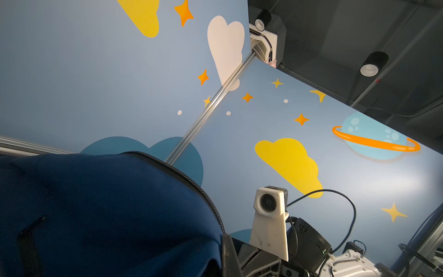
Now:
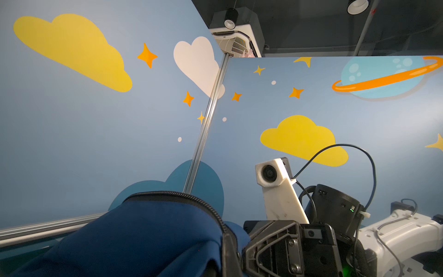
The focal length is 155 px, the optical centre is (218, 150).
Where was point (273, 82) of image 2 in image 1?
[285, 101]
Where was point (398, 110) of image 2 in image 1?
[374, 172]
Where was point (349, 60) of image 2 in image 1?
[354, 113]
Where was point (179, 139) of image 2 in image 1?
[179, 112]
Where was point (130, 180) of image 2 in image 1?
[115, 131]
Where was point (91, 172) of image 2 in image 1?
[77, 104]
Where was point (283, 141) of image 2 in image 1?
[274, 157]
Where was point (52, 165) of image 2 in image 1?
[35, 76]
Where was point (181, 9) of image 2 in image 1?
out of view
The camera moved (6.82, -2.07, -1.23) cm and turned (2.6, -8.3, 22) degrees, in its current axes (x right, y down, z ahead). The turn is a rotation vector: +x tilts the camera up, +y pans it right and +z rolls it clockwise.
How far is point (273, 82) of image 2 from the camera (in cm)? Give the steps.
In image 1: (285, 101)
Lens distortion: small, but non-square pixels can throw off triangulation
Depth by eye ~ 72.2 cm
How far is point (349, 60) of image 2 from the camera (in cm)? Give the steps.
In image 1: (354, 113)
Lens distortion: small, but non-square pixels can throw off triangulation
Depth by eye ~ 60.2 cm
